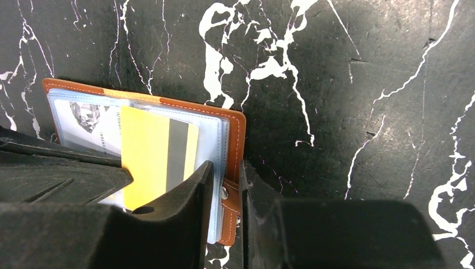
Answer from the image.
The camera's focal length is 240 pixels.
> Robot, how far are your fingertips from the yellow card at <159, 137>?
about 4.6 cm
